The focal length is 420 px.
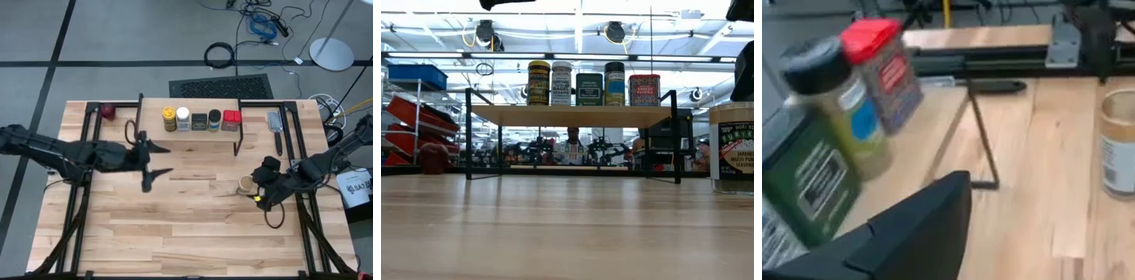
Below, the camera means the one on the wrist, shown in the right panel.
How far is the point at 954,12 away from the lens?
2.89m

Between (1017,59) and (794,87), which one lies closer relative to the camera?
(794,87)

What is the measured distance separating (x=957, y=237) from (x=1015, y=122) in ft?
1.72

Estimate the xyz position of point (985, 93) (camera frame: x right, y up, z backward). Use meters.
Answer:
(0.061, 0.077, -0.687)

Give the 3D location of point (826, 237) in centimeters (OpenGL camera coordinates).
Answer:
(-8.0, -6.6, -31.1)

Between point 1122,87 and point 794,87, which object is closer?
point 794,87

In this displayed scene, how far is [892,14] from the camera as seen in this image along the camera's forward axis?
9.842ft

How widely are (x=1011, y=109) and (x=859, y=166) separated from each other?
34.3 cm

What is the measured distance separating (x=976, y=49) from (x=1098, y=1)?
38.5 centimetres

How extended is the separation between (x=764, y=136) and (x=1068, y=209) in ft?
1.04

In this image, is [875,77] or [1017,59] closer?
[875,77]

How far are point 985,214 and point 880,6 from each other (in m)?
2.79

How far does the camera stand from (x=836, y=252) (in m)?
0.07

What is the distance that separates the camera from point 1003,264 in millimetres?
438

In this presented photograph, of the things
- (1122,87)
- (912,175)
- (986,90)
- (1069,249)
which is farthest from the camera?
(986,90)

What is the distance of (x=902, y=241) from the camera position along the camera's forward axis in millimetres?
72

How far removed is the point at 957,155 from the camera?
0.59m

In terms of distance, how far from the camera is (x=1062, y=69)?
653mm

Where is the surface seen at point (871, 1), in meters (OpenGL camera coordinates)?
(-0.473, 0.875, -2.774)

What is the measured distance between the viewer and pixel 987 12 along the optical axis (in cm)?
275.5

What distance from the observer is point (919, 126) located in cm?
40.1

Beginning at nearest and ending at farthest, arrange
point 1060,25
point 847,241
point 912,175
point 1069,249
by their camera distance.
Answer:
1. point 847,241
2. point 912,175
3. point 1069,249
4. point 1060,25

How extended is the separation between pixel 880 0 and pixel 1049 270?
3.06 m
